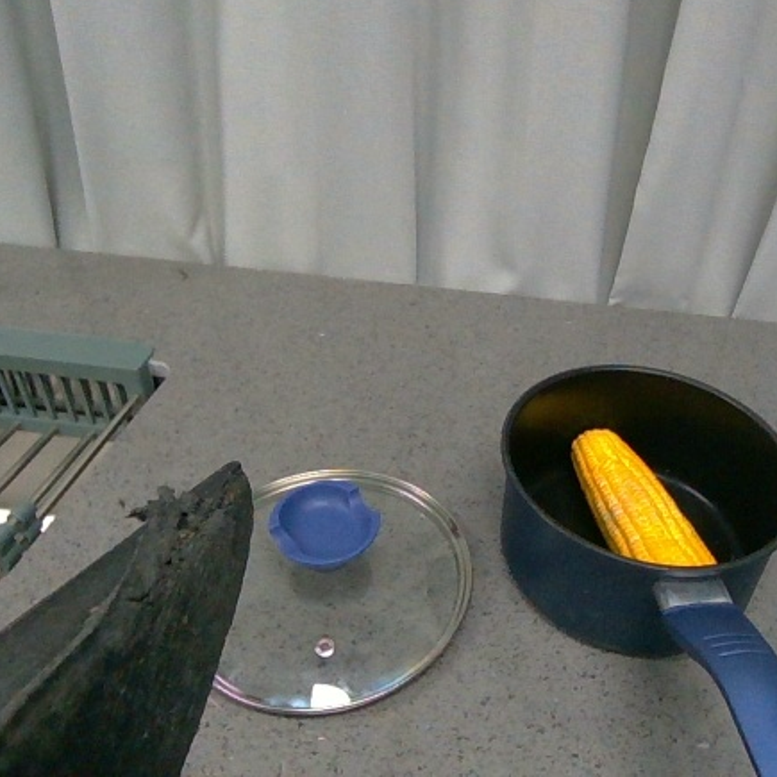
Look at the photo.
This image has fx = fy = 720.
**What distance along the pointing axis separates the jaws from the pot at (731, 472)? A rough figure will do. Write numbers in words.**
twenty-eight centimetres

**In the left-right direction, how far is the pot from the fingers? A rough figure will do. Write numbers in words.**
right by fifteen centimetres

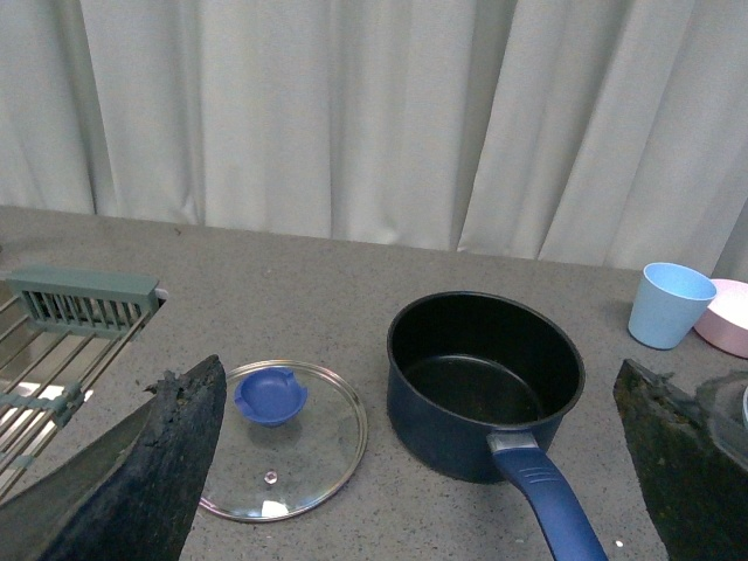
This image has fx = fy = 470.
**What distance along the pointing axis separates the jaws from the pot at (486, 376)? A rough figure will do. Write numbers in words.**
twenty-nine centimetres

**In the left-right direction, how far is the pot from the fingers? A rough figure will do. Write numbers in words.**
right by eleven centimetres

